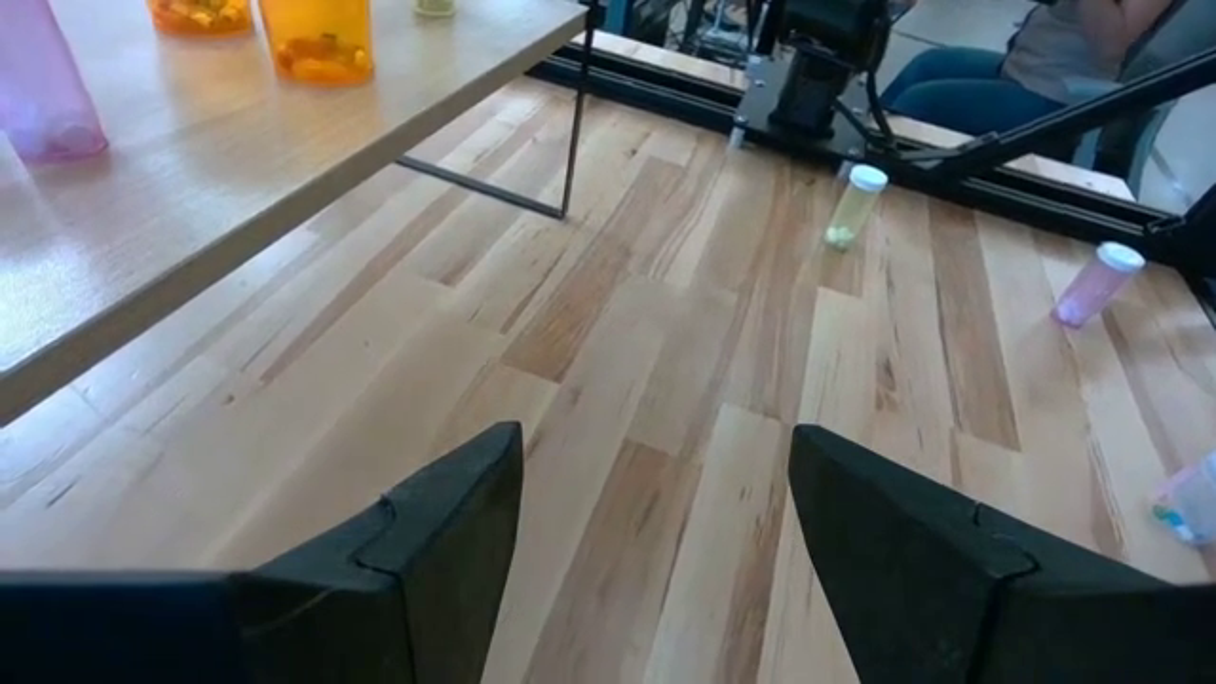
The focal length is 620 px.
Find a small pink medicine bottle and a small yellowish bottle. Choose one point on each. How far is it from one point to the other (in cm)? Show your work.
Small pink medicine bottle: at (1116, 265), depth ≈ 42.6 cm
Small yellowish bottle: at (867, 179), depth ≈ 45.9 cm
Offset in the image plane ≈ 17.6 cm
Depth offset = 45.9 - 42.6 = 3.3 cm
Total distance = sqrt(offset in the image plane^2 + depth offset^2) = sqrt(17.6^2 + 3.3^2) = 17.9 cm
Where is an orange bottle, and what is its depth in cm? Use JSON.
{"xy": [318, 29], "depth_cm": 23.7}
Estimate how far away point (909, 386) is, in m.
0.39
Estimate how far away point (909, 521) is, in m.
0.07
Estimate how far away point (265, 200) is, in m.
0.19
